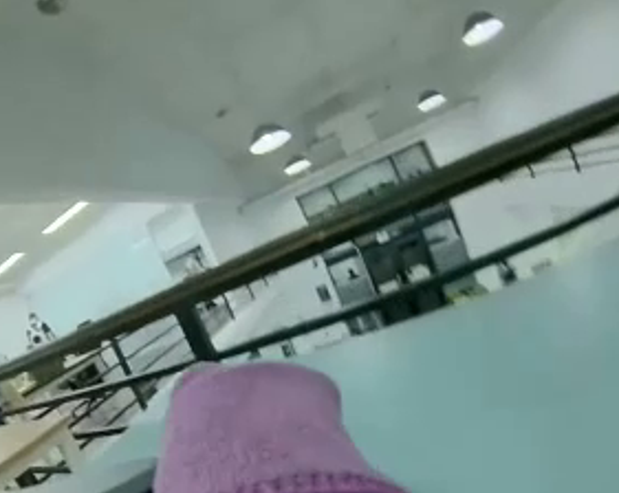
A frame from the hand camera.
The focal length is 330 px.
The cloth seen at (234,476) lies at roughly 0.06 meters from the camera.
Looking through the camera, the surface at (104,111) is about 2.78 meters away.
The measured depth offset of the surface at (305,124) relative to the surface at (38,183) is 3.67 meters.
